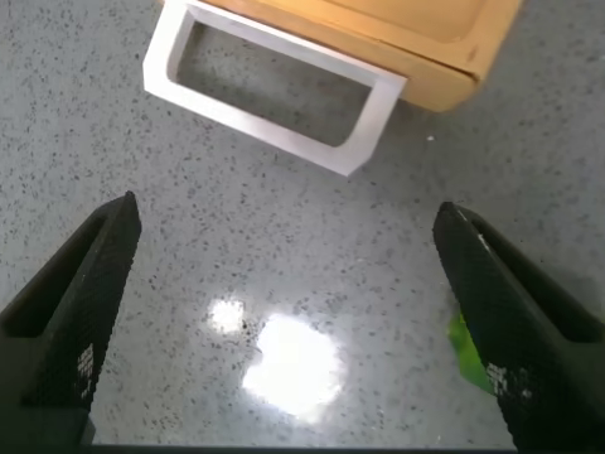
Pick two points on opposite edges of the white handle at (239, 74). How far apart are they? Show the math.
Physical size ~ 14.4 cm
Opposite edges: (151, 41), (382, 129)
Apparent size = sqrt((382 - 151)**2 + (129 - 41)**2) = 247 px
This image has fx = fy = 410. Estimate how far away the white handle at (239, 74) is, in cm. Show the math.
Depth = focal length * physical size / apparent size = 410 * 14.4 / 247 = 23.9 cm
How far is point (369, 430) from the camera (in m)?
0.274
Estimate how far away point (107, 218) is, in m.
0.106
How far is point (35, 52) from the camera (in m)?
0.305
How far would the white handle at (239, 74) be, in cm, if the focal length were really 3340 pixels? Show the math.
Depth = focal length * physical size / apparent size = 3340 * 14.4 / 247 = 194.7 cm
